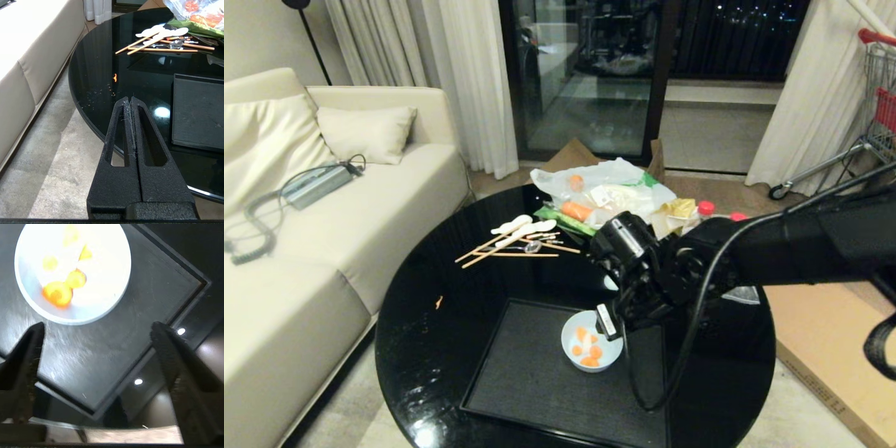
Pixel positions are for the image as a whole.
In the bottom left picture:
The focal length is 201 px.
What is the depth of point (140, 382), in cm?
29.5
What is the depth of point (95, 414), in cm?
30.6
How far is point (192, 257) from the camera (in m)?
0.26
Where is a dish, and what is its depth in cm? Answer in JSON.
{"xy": [101, 295], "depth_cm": 24.0}
